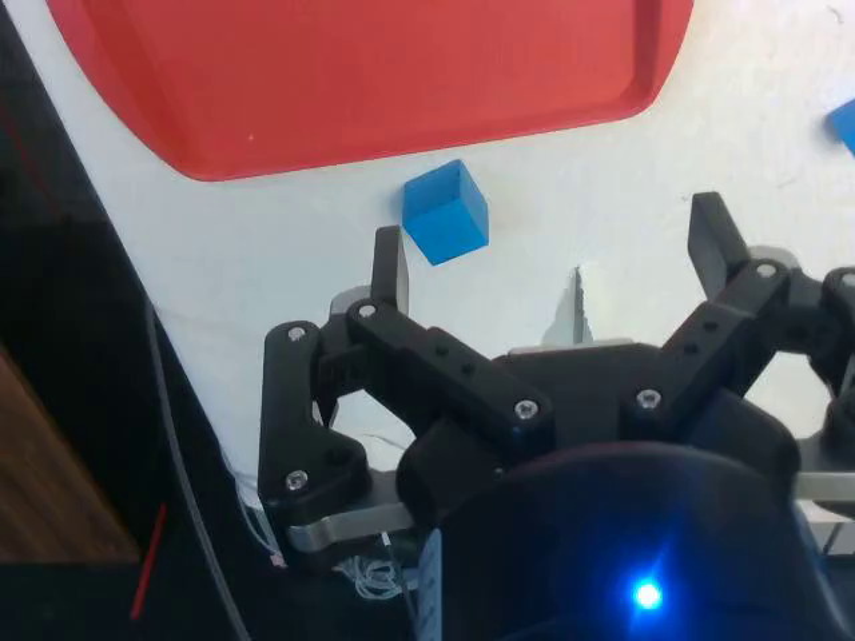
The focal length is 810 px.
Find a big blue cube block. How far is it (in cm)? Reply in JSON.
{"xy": [446, 219], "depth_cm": 58.9}
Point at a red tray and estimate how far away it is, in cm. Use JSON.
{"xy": [235, 87], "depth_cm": 57.1}
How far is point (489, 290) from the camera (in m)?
0.709
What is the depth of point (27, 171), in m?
1.595
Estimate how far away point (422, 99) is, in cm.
57.3
